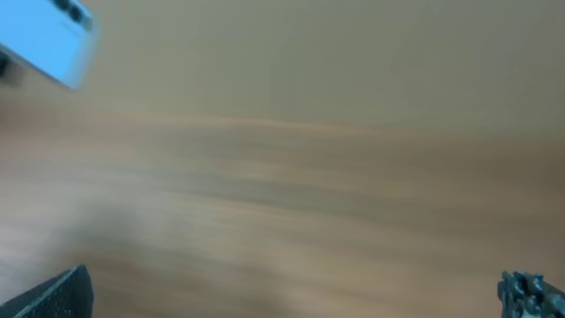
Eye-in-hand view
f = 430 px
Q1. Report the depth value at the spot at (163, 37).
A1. The camera is 27.8 in from the spot at (163, 37).

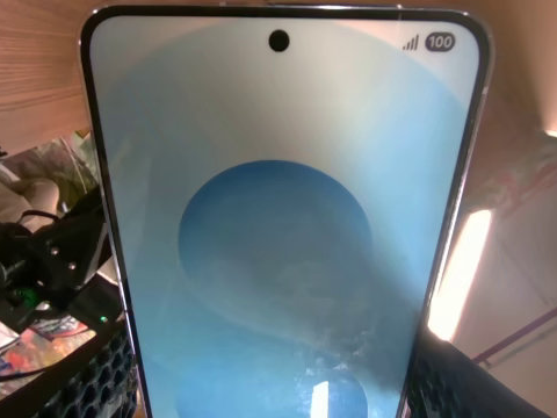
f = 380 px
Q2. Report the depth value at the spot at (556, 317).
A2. The camera is 85.8 in from the spot at (556, 317).

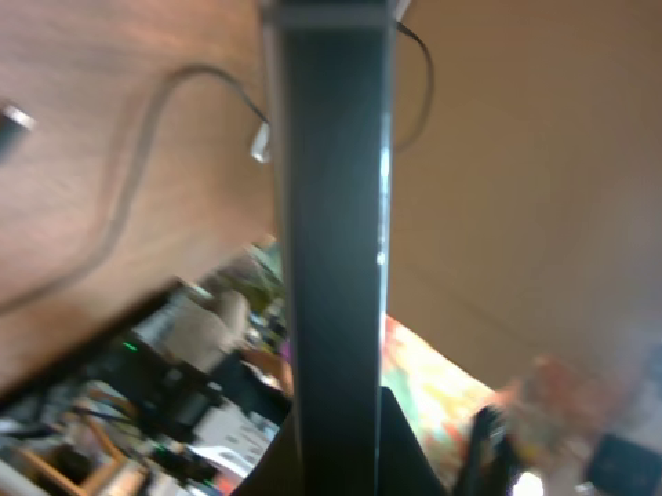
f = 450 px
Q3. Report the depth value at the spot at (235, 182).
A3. The camera is 24.2 in from the spot at (235, 182).

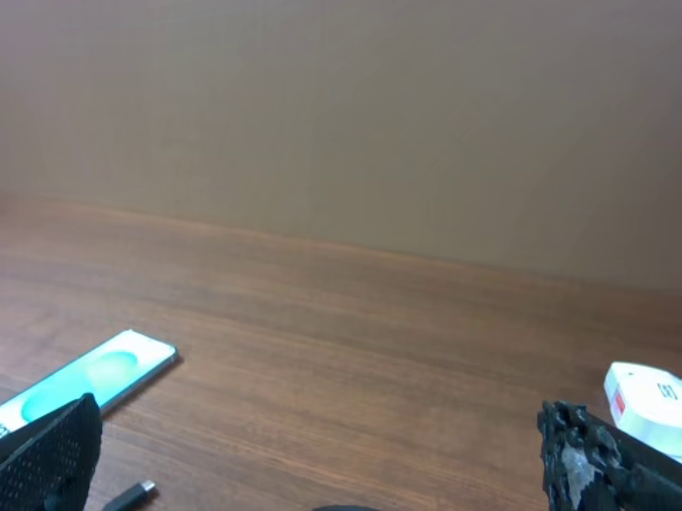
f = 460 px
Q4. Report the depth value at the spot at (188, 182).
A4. The camera is 27.3 in from the spot at (188, 182).

